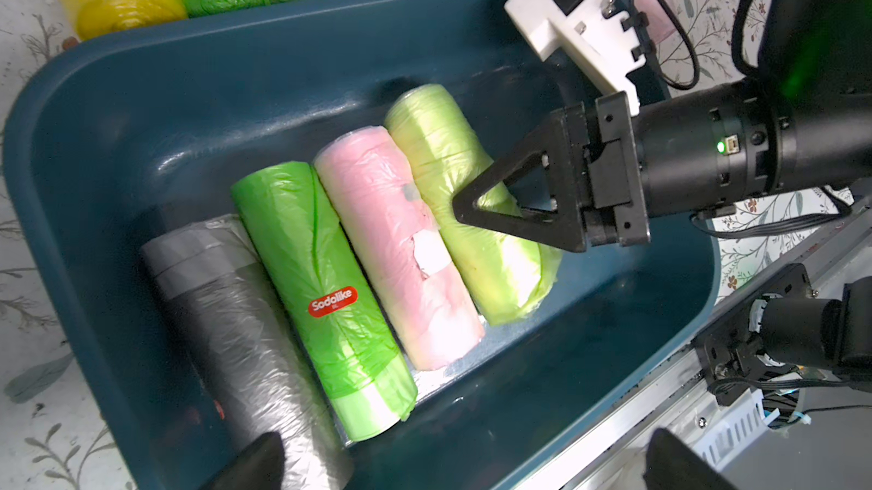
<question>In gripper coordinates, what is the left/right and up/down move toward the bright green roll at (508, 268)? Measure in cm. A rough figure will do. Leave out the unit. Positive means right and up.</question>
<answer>(3, -2)</answer>
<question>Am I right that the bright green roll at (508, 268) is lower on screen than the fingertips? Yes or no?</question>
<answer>No.</answer>
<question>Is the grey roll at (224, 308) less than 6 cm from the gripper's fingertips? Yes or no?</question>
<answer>No.</answer>
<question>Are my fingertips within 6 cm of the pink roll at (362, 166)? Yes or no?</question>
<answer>No.</answer>
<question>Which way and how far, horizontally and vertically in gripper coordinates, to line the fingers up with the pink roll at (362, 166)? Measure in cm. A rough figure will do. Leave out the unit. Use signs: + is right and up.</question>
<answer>(-5, 3)</answer>
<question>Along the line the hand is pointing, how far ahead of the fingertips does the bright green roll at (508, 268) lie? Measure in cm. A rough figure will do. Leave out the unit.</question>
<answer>12</answer>
